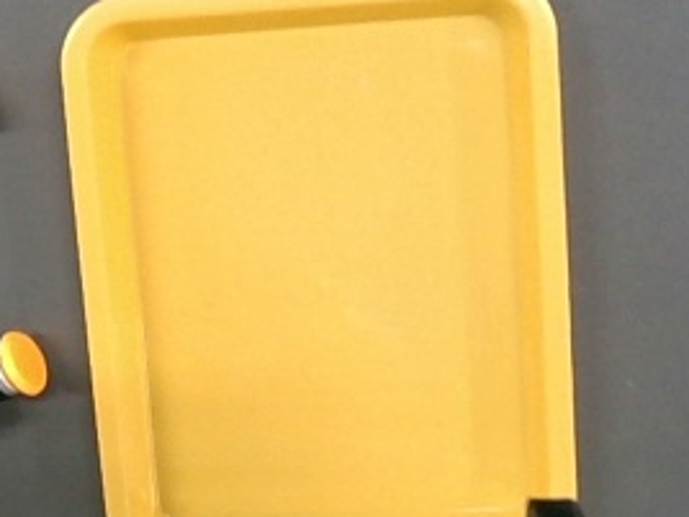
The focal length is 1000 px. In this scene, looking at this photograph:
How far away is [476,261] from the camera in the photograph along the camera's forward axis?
1.868ft

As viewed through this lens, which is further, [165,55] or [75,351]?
[75,351]

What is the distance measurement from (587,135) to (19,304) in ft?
1.124

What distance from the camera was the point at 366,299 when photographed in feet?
1.886

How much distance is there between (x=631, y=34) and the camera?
54.8cm

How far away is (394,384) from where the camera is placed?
1.915ft

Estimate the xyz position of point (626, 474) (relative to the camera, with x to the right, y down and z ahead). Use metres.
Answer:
(0.162, 0.124, 0.595)

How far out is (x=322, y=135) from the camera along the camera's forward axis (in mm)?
558

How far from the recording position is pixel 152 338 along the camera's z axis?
58.2 centimetres

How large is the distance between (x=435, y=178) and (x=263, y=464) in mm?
196

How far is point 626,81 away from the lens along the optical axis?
1.813 ft

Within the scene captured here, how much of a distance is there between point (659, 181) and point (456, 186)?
0.112 m

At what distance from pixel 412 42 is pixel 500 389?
0.204 metres

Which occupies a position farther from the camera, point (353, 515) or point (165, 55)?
point (353, 515)

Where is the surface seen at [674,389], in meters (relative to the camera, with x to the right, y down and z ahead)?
(0.187, 0.074, 0.586)

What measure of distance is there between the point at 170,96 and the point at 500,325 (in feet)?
0.746

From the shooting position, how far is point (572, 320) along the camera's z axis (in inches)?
22.77

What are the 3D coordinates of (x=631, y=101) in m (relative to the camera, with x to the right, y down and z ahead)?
(0.158, -0.087, 0.555)

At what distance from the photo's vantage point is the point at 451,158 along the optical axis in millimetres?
559

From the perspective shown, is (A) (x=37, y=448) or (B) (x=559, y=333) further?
(A) (x=37, y=448)

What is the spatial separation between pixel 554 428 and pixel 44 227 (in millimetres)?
310
